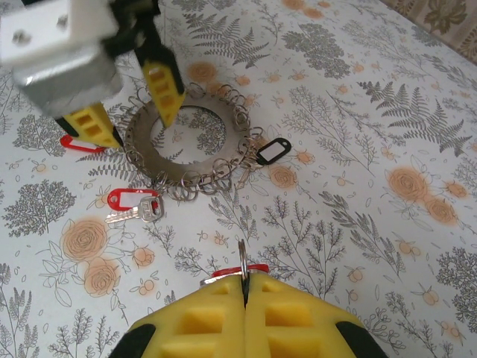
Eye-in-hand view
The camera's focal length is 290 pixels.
Query: Reading this photo left to right like a line of text, which comes first, the red tag seen at (x=121, y=199) or the small black tag seen at (x=279, y=147)?
A) the small black tag
B) the red tag
Result: B) the red tag
Query: Project the centers of the red tag seen at (x=121, y=199) and the small black tag seen at (x=279, y=147) onto the image's horizontal axis. Which end of the resulting interval, left or right, comes from the small black tag seen at (x=279, y=147)?
A) left
B) right
Result: B) right
